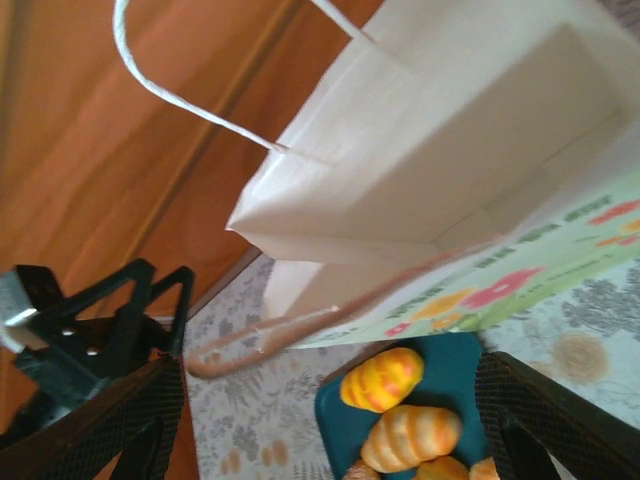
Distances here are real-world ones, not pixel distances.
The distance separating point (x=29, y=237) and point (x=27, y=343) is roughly 369 mm.
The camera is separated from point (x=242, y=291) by 735 mm.
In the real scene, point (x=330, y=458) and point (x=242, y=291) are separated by 337 mm, point to point.
